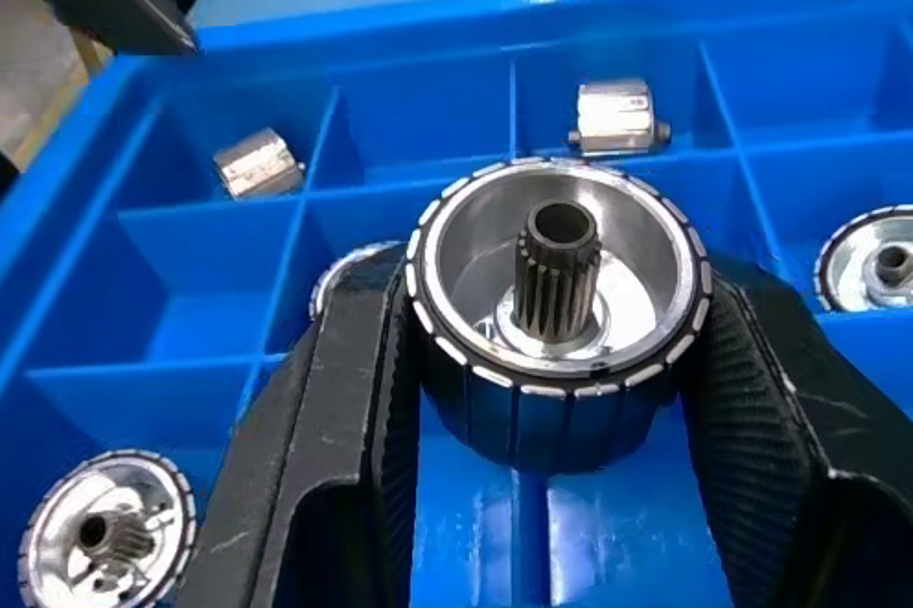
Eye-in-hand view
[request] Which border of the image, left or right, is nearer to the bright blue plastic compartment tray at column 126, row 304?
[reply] left
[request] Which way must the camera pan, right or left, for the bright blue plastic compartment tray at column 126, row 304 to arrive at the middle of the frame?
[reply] left
